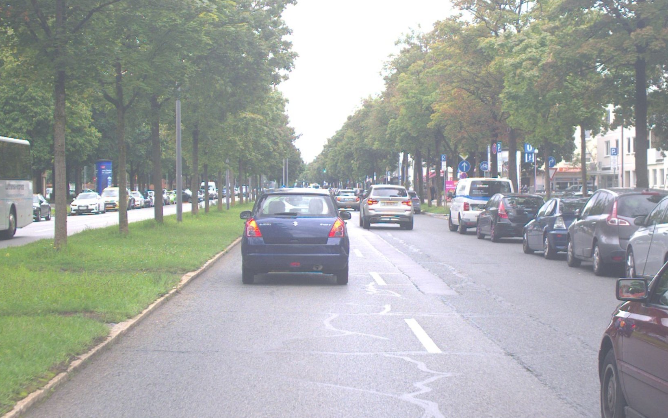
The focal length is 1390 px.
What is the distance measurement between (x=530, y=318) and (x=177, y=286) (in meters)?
4.74

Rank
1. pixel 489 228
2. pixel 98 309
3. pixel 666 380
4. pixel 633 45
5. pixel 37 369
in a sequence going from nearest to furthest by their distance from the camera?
1. pixel 666 380
2. pixel 37 369
3. pixel 98 309
4. pixel 633 45
5. pixel 489 228

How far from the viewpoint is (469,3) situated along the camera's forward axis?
52651 millimetres

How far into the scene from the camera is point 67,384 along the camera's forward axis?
10.2 m

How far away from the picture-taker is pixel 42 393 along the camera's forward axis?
9.67 meters

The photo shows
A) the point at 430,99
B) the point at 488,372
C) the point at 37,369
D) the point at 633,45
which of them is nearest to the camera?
the point at 37,369

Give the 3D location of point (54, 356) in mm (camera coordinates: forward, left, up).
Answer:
(10870, 2186, -1147)

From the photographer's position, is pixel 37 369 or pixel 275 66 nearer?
pixel 37 369

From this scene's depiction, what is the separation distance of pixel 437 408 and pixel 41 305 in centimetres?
667

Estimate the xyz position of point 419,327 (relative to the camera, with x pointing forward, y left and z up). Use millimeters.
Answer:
(15390, -948, -1303)

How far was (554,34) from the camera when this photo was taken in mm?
41454

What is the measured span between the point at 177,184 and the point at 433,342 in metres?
27.6

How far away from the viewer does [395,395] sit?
10.4 m

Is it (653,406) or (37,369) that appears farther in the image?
(37,369)

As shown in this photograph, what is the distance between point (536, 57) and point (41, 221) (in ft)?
54.1

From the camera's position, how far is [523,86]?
161 feet

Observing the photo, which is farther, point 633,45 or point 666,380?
point 633,45

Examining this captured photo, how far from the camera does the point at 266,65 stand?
129 feet

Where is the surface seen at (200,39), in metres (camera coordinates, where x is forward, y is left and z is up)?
(31.85, 3.06, 3.85)

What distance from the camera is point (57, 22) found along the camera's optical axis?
24120 millimetres

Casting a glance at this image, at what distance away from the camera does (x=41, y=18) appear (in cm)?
2417

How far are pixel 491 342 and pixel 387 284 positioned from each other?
8210 mm

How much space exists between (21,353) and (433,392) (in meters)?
3.23
